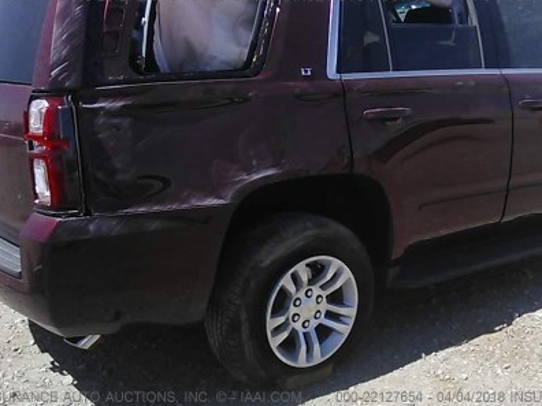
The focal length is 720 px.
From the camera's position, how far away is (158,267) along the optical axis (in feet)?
9.32

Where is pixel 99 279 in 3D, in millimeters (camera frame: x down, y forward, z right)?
(291, 2762, -646)

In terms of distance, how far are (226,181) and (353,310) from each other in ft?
3.12

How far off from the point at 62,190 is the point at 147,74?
54 cm

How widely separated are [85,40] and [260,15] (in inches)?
30.1

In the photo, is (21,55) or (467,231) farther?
(467,231)

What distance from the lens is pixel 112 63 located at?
2.75 metres

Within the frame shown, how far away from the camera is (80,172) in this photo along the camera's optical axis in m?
2.68

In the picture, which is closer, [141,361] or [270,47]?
[270,47]

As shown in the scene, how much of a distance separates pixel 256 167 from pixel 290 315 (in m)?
0.71

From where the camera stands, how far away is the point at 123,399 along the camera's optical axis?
333 centimetres

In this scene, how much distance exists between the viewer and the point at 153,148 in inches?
109

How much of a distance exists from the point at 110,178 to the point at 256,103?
667mm

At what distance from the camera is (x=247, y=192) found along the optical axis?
2960 mm

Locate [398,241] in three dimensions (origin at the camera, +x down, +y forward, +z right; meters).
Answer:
(0.19, 3.50, 0.63)

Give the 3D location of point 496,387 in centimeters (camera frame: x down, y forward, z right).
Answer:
(86, 325, 105)

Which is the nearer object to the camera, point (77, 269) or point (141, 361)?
point (77, 269)

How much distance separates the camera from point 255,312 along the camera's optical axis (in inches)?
122

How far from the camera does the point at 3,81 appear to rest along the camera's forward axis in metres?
3.02

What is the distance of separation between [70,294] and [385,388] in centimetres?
149

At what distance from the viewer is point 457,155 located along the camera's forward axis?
360 centimetres
